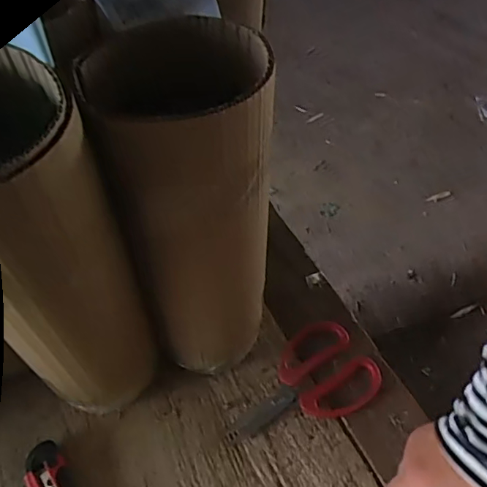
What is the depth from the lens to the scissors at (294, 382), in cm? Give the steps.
Edges: (231, 444), (349, 336)
True span across the view: about 18.2 cm
Span in pixels = sqrt((349 - 231)^2 + (444 - 336)^2) = 160 px
Focal length: about 510 px
Distance from the camera = focal length * true span / span in pixels = 510 * 18.2 / 160 = 58.0 cm
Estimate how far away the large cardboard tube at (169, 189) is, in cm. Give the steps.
Edges: (123, 29), (242, 360)
True span across the view: about 31.7 cm
Span in pixels = sqrt((242 - 123)^2 + (360 - 29)^2) = 352 px
Distance from the camera = focal length * true span / span in pixels = 510 * 31.7 / 352 = 45.9 cm
